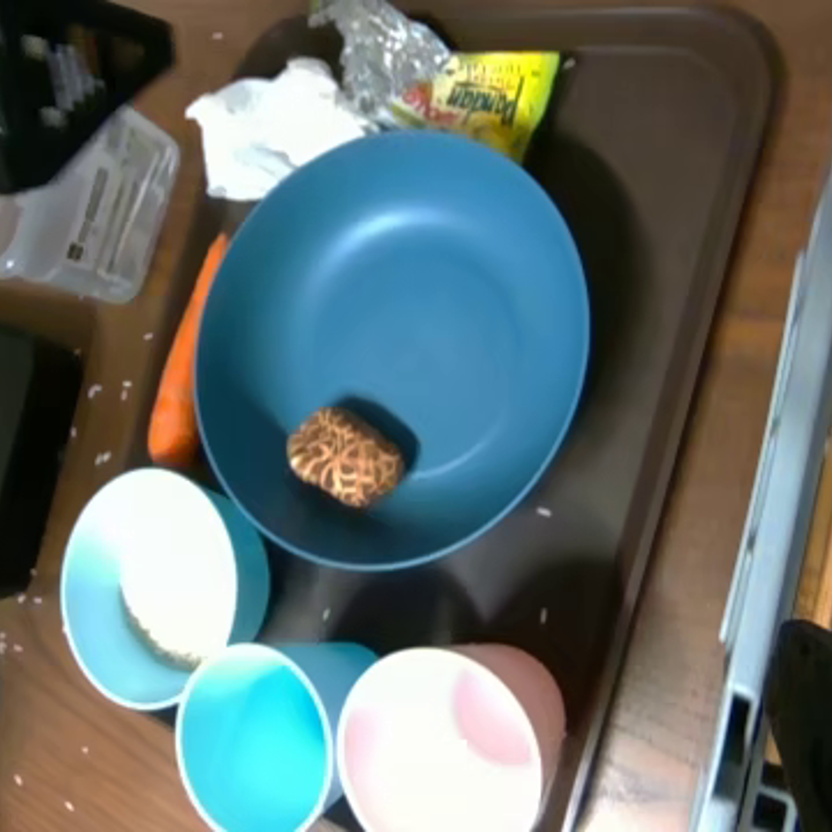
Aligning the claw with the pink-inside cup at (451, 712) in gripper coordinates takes 2 cm to the right and 14 cm down.
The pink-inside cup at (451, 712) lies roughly 19 cm from the fingertips.
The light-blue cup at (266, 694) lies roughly 26 cm from the fingertips.
